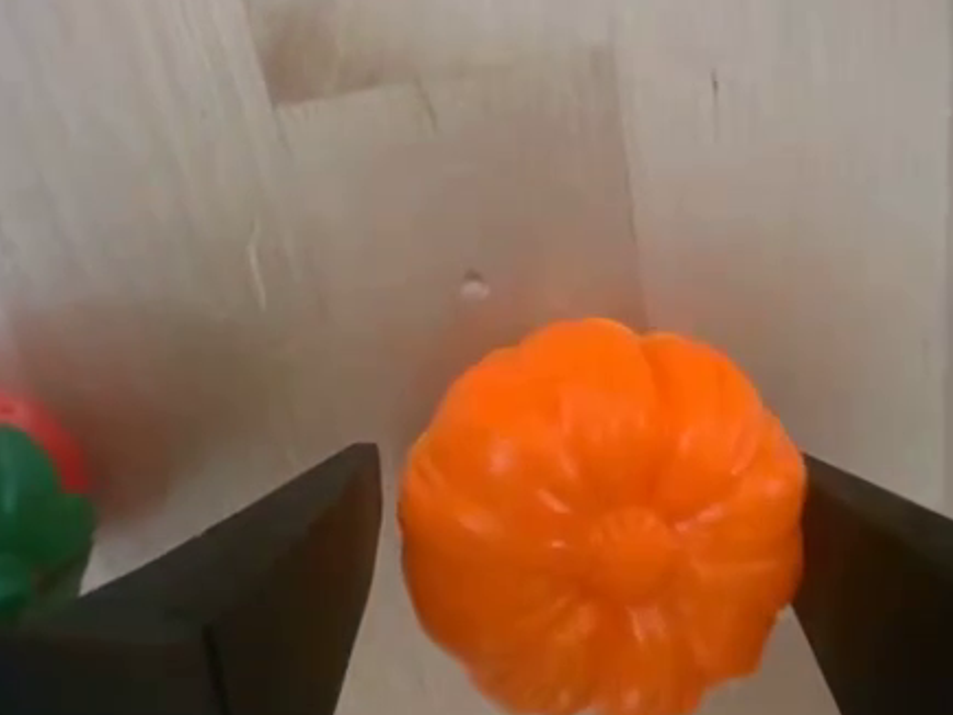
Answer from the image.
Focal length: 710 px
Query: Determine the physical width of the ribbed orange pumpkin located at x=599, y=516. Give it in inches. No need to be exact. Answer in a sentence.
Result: A grasp on the ribbed orange pumpkin located at x=599, y=516 requires a jaw opening of about 2in.
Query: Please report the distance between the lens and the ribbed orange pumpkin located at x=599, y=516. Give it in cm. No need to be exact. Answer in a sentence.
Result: The ribbed orange pumpkin located at x=599, y=516 lies at roughly 8cm from the camera.
